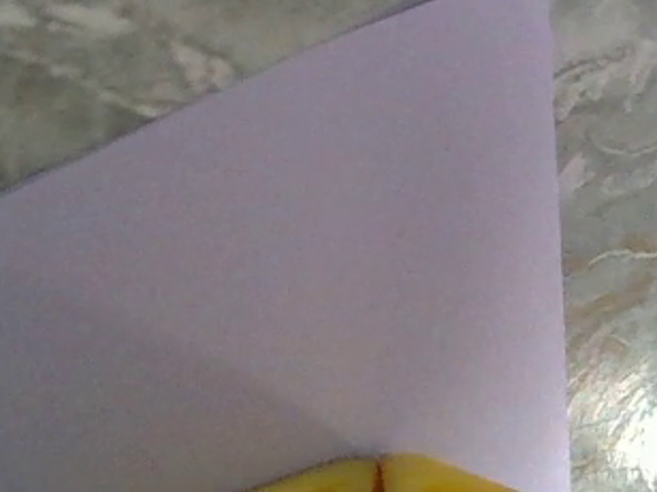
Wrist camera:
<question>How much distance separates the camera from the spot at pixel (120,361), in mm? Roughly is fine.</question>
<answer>67 mm</answer>
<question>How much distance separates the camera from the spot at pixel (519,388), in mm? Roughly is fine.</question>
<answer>104 mm</answer>
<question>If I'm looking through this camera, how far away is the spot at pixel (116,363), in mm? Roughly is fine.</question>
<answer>67 mm</answer>
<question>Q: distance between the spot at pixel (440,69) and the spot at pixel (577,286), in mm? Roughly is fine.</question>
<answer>42 mm</answer>
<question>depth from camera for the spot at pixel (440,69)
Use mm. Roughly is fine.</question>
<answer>75 mm</answer>
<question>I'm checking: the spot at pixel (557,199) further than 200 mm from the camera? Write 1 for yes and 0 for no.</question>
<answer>0</answer>
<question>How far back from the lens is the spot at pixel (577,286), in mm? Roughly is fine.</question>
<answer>105 mm</answer>
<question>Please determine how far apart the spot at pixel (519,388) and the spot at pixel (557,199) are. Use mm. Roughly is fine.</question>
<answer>25 mm</answer>
